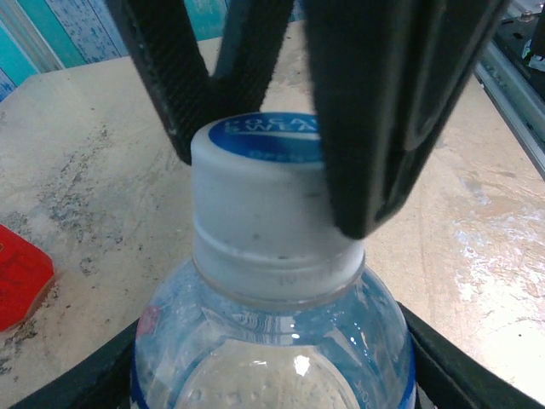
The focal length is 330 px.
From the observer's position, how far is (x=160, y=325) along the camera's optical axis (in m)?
0.069

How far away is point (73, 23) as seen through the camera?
0.619m

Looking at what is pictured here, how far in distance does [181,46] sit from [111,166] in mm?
346

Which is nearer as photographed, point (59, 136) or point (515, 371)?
point (515, 371)

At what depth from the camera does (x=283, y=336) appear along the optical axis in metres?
0.060

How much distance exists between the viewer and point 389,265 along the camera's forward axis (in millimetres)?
216

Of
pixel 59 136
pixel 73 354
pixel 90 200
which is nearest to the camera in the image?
pixel 73 354

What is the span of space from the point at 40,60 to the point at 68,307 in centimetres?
62.5

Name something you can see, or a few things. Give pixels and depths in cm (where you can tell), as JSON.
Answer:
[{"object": "blue-topped cap", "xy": [256, 213], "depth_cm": 4.9}, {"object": "clear bottle", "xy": [272, 349]}]

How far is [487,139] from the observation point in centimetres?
27.0

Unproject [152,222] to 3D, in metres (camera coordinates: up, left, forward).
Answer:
(-0.016, 0.106, 0.290)

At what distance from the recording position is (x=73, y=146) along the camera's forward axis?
41.3 centimetres

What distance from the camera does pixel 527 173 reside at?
0.240m

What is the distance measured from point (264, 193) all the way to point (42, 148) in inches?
19.30

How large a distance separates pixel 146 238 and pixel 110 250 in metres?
0.033

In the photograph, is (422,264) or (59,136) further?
(59,136)

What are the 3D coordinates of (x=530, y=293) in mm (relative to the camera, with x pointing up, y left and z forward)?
(-50, -145, 186)

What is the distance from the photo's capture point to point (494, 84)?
1.083 feet
